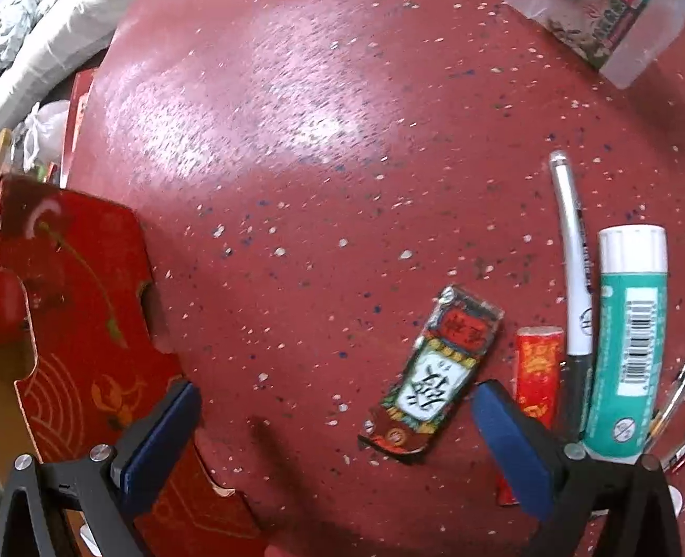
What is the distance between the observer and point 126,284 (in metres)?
0.135

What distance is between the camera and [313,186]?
0.134 metres

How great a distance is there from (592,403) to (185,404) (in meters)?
0.153

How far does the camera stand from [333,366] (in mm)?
129

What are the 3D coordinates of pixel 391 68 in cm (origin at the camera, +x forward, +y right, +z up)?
(12.8, 2.3, 9.9)

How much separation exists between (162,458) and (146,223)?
0.132 m

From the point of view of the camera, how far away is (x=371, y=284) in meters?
0.127

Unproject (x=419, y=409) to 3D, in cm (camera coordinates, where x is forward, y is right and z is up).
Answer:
(11.6, 3.0, -5.1)

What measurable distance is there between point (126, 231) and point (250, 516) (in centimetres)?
17.1

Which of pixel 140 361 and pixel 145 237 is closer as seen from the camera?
pixel 140 361

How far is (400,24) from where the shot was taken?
0.127 m

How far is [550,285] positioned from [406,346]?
0.064 meters

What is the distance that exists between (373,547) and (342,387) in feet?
0.303

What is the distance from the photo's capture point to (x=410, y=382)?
118mm

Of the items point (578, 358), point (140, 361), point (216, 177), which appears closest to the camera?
point (578, 358)

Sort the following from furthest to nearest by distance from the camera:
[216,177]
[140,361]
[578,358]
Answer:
[216,177], [140,361], [578,358]

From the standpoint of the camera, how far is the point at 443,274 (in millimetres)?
120

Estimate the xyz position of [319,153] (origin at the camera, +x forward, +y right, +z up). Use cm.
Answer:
(13.4, -1.0, 5.5)

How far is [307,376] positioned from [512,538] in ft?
0.445

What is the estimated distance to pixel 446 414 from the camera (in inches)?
4.61

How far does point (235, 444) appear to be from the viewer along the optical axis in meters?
0.139

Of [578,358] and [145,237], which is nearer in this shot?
[578,358]
